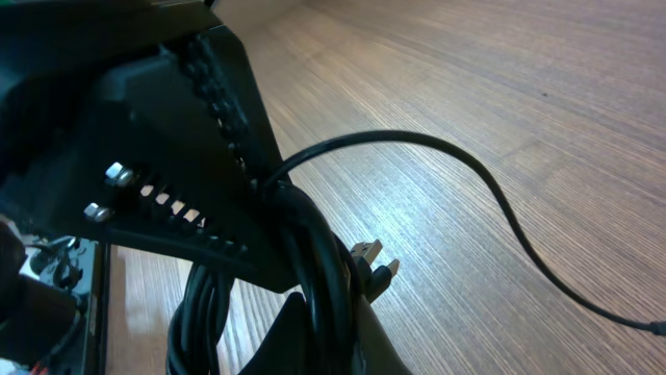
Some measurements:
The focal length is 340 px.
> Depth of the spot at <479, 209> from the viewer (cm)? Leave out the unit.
28.9
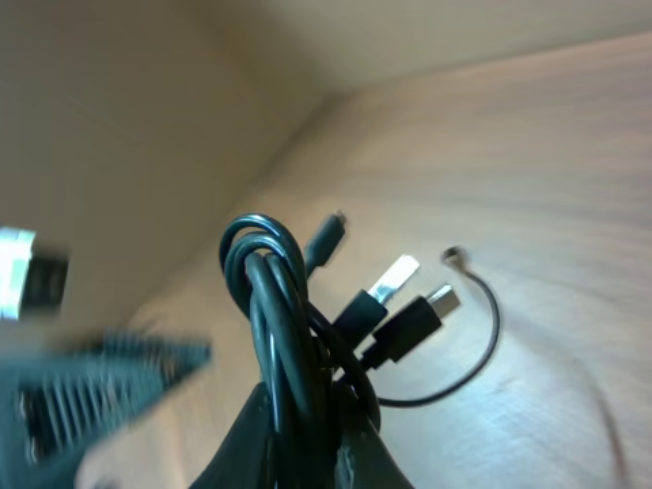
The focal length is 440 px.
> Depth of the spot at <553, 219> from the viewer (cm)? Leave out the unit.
36.5
